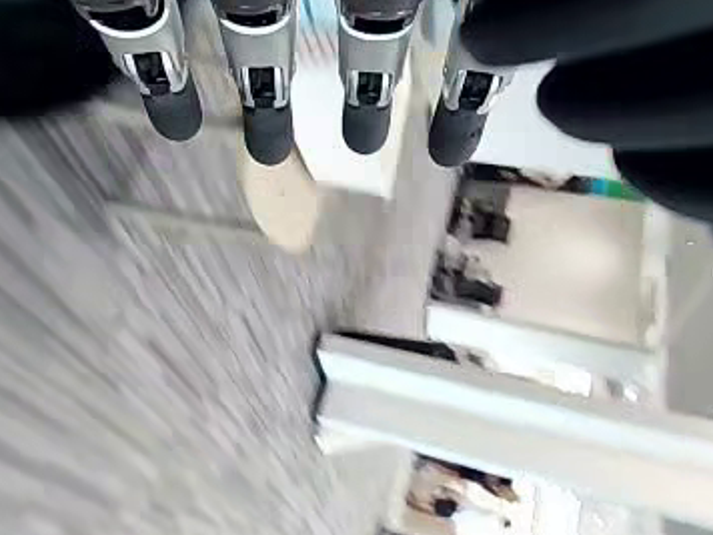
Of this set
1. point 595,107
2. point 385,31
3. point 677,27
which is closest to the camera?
point 677,27

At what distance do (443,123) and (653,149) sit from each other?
72 mm

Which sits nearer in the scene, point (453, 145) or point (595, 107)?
point (595, 107)

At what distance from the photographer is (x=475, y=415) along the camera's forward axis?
206.8 centimetres

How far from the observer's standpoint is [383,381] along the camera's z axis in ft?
7.461

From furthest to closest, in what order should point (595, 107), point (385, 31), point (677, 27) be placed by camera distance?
1. point (385, 31)
2. point (595, 107)
3. point (677, 27)

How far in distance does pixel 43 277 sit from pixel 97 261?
128mm

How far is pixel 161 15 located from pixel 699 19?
4.30 inches

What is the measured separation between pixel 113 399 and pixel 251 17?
1.309 m

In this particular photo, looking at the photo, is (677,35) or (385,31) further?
(385,31)

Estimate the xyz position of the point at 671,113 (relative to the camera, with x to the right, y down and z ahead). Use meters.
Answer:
(0.036, -0.018, 0.067)

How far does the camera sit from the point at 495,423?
6.680 feet

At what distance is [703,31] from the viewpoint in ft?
0.193

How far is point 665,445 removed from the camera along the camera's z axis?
68.36 inches

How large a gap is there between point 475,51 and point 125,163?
122.6 cm

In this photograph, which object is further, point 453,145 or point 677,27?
point 453,145

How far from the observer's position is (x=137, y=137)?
1.209m

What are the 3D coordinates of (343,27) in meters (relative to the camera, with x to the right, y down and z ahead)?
(-0.003, -0.061, 0.150)

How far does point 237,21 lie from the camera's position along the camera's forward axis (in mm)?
149

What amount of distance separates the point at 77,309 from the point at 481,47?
1208 mm

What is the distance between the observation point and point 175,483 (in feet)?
5.271

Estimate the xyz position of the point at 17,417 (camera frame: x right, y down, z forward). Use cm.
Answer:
(-57.8, 25.4, 107.5)

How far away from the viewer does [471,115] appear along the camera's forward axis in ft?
0.475
